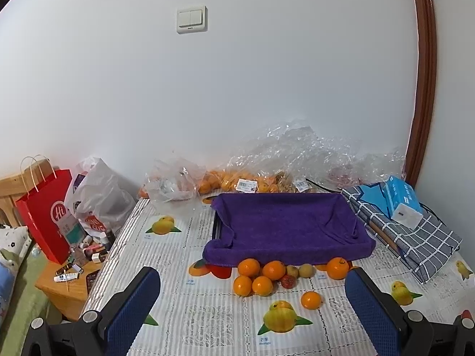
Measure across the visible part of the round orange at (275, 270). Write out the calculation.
Real size: about 4.0 cm
Opposite edges: (262, 270), (285, 270)
Size in the image = 285 - 262 = 23 px
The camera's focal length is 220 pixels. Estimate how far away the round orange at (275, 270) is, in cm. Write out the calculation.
Distance = focal length * real size / size in the image = 220 * 4.0 / 23 = 38.3 cm
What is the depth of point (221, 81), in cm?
56.9
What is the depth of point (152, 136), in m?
0.64
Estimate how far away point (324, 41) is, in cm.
50.7
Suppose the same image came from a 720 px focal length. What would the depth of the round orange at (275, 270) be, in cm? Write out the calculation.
Distance = focal length * real size / size in the image = 720 * 4.0 / 23 = 125.2 cm
